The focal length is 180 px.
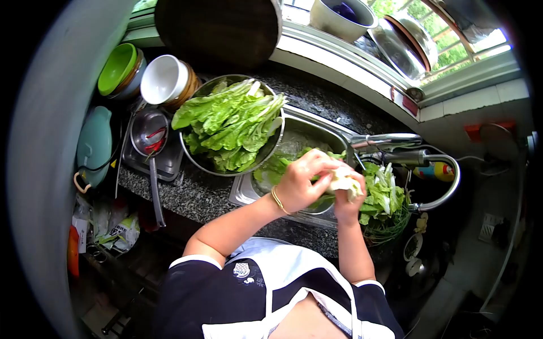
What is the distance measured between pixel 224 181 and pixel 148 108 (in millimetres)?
379

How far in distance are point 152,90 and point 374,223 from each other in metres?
0.863

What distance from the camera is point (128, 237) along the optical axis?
0.715 m

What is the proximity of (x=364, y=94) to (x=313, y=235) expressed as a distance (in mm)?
514

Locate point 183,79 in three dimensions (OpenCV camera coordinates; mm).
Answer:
(-242, -258, 366)

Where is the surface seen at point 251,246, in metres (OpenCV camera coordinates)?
(-0.068, 0.203, 0.476)

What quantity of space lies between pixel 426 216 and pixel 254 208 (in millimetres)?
895

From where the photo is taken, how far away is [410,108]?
443 mm

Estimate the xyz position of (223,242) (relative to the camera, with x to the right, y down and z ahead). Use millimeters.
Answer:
(-99, 127, 308)

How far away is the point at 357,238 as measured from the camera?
338 millimetres

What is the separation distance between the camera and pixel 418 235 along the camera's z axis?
0.632m

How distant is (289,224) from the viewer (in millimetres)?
572

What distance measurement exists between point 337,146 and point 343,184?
1.496 feet

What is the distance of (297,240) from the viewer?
1.903 feet

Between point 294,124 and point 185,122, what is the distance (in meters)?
0.423

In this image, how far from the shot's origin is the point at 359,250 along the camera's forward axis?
0.338 meters

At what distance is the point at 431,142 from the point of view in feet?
1.671

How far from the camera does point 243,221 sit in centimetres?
30.5
